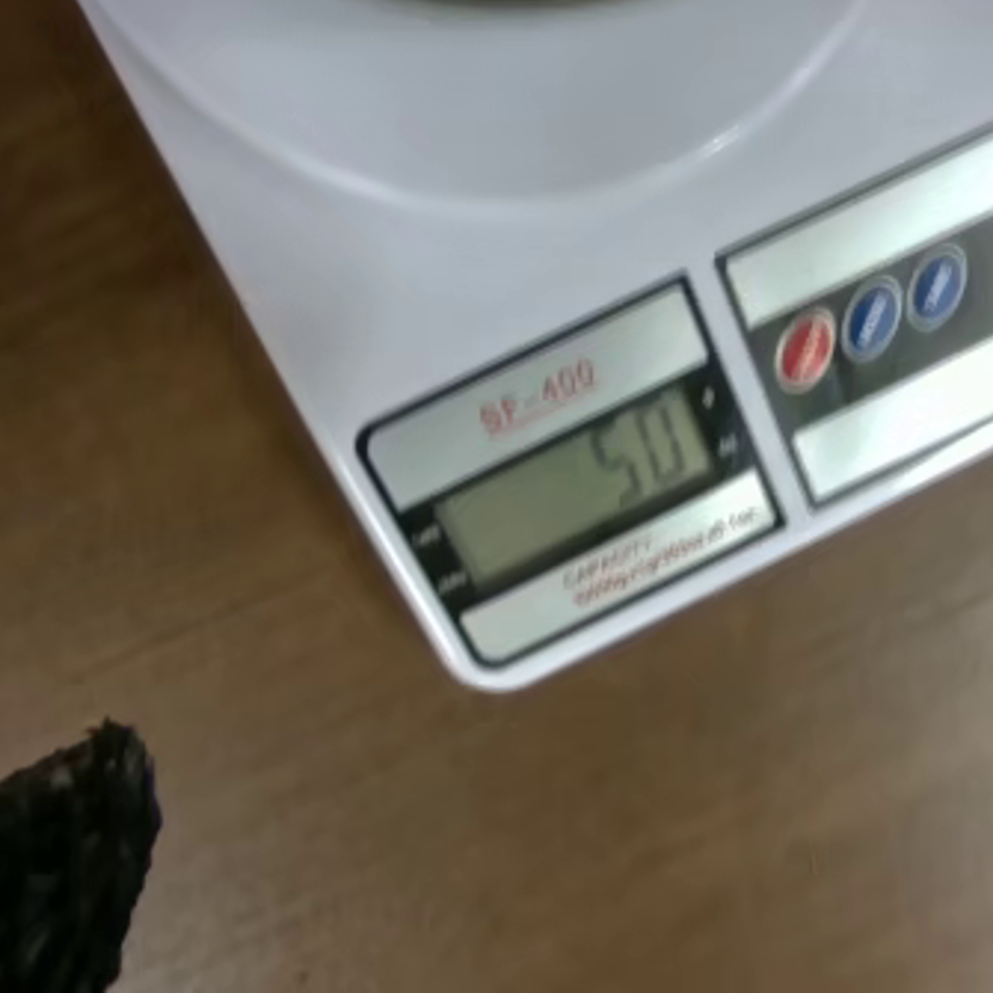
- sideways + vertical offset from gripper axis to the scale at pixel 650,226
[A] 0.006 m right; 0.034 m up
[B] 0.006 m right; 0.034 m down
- [A] 0.006 m right; 0.034 m up
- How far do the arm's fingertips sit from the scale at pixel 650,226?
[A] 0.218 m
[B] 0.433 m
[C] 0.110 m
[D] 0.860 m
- [C] 0.110 m
